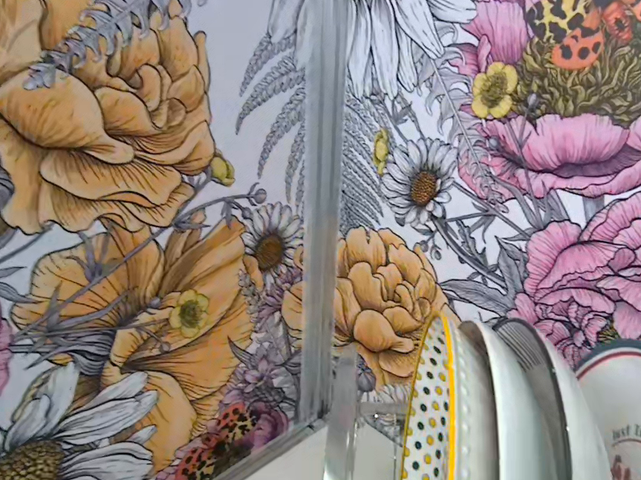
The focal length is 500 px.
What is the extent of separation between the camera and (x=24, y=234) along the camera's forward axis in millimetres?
554

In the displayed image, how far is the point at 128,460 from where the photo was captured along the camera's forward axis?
701 millimetres

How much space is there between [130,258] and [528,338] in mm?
511

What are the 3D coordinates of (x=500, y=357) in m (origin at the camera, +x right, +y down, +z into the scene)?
(0.087, 0.053, 0.224)

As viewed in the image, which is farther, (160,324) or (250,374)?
(250,374)

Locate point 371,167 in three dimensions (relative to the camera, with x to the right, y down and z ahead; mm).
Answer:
(81, -97, 749)

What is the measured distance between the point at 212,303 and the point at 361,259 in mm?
234

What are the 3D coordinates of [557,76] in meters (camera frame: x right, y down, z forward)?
(0.262, -0.167, 0.531)

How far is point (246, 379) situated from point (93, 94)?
44.3 cm

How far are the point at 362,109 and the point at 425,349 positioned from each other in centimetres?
54.1

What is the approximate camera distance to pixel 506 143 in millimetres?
588

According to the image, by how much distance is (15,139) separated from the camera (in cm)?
53.0

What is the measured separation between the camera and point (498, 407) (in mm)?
202

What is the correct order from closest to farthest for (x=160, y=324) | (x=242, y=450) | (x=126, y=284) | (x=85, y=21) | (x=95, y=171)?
(x=85, y=21)
(x=95, y=171)
(x=126, y=284)
(x=160, y=324)
(x=242, y=450)

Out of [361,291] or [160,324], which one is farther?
[361,291]

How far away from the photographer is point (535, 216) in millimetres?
574

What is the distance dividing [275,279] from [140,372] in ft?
0.74

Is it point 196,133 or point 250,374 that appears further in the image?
point 250,374

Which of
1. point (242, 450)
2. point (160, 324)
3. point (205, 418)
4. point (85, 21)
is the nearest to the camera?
point (85, 21)

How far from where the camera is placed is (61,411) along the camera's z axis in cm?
62.2

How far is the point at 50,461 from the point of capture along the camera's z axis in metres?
0.63

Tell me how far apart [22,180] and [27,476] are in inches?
12.55

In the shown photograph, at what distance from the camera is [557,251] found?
56.0 centimetres
